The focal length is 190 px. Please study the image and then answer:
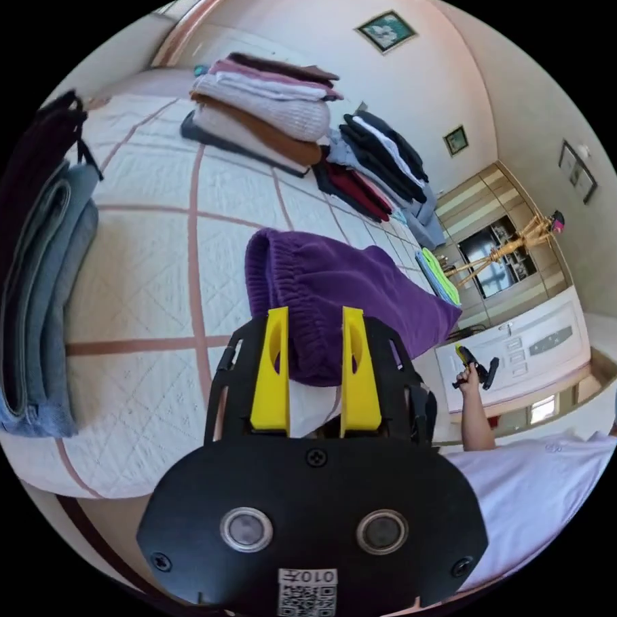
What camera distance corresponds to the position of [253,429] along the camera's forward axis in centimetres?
6.1

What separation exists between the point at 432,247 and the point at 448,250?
0.58 metres

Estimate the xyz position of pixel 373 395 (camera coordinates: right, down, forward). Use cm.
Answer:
(2.6, 3.5, 6.9)

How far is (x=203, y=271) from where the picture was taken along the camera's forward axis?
0.24 m

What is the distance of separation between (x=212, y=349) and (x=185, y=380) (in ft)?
0.16

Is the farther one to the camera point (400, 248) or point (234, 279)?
point (400, 248)

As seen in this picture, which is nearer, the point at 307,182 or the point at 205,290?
the point at 205,290

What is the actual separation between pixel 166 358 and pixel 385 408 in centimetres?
22.0

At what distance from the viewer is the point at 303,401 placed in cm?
27.2

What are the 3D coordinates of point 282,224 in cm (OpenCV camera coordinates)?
(-5.9, -18.8, 39.9)

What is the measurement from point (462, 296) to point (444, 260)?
1.62 metres

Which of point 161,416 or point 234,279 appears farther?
point 234,279

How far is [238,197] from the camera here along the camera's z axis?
0.35 m

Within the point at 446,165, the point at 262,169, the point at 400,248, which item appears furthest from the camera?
the point at 446,165

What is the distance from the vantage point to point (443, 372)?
2.51 metres

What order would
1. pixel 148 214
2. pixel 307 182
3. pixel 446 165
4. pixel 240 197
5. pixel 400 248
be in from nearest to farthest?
pixel 148 214 → pixel 240 197 → pixel 307 182 → pixel 400 248 → pixel 446 165

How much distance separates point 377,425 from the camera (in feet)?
0.20

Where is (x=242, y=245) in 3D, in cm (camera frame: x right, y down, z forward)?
(-11.4, -11.0, 30.9)

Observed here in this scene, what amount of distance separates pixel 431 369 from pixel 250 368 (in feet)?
10.00

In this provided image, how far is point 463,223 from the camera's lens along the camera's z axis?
3.33 meters

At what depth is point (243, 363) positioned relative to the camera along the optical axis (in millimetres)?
82

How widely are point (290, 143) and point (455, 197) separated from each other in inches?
201.47

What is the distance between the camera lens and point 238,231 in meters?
0.32
